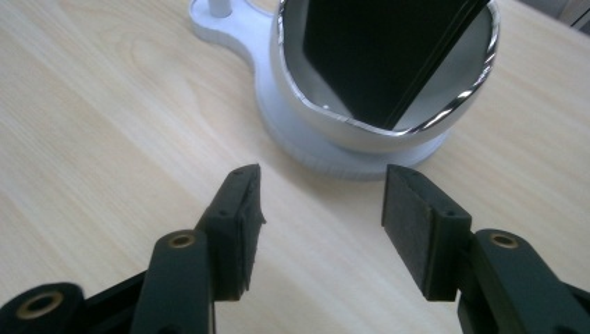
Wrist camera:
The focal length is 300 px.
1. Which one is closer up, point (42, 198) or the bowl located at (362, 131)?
The bowl located at (362, 131).
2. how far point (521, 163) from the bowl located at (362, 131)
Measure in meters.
0.176 meters.
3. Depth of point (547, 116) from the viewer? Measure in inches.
11.0 inches.
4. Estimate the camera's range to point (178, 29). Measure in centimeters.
28.5 centimeters.
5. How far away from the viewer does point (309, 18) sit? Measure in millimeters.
203 millimeters.
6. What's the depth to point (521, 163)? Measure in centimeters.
25.2 centimeters.
